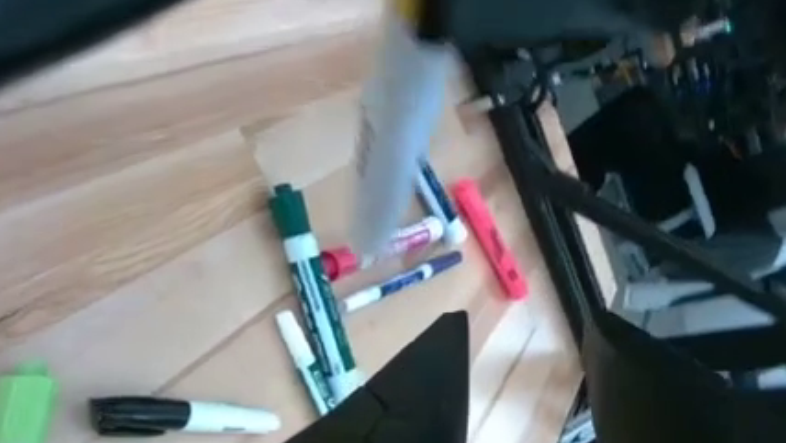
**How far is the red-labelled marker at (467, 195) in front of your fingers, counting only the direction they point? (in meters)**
0.370 m more.

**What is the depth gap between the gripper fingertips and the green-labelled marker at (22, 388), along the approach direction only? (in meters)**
Looks like 0.070 m.

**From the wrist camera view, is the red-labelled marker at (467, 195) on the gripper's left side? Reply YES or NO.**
YES.

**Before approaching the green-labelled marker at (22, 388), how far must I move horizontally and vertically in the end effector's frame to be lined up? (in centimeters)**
It's 16.1 cm left and 5.8 cm down.

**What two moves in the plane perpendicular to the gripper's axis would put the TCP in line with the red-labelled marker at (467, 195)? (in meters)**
Go 0.020 m left and 0.078 m down.

